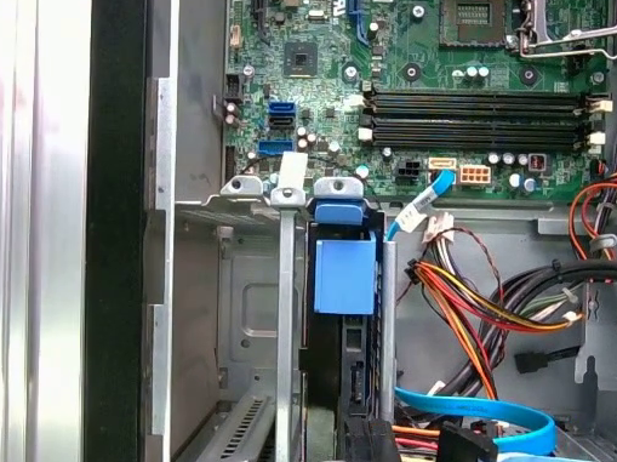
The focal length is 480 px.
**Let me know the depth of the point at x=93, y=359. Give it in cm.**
approximately 16.0 cm

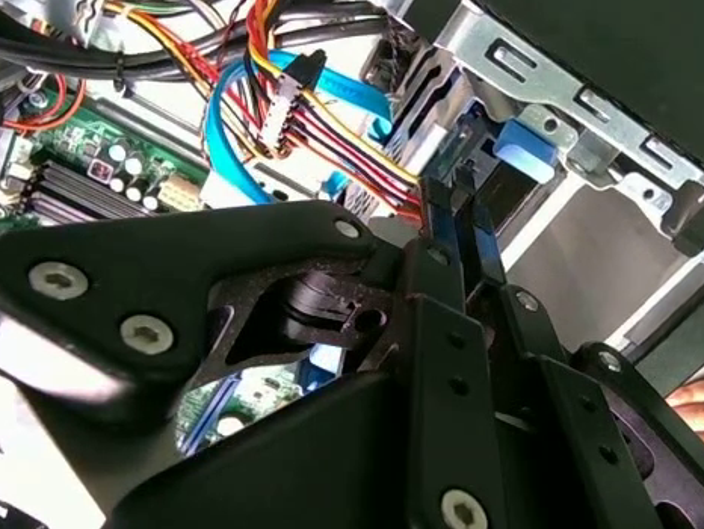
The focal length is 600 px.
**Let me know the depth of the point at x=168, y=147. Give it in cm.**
approximately 32.4 cm

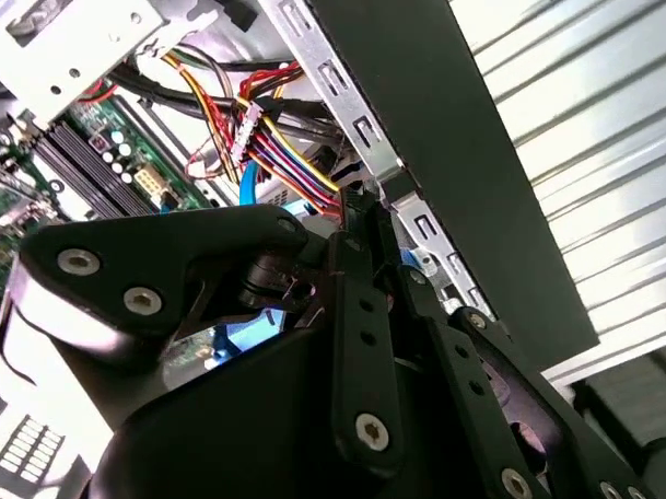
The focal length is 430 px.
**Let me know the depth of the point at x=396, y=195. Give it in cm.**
approximately 17.3 cm

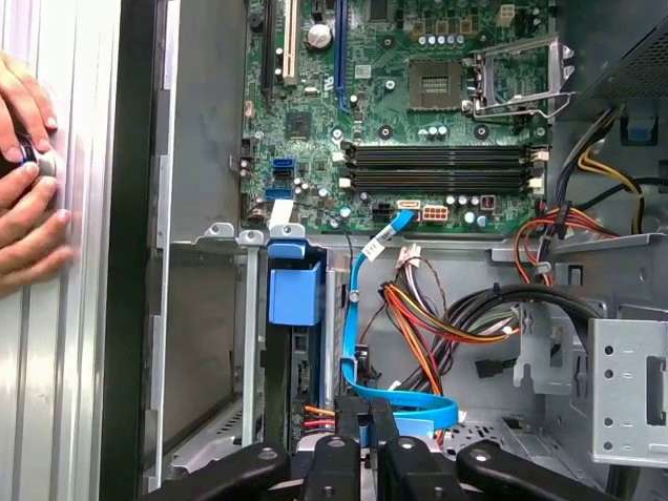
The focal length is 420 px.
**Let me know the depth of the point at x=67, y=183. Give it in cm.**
approximately 39.4 cm

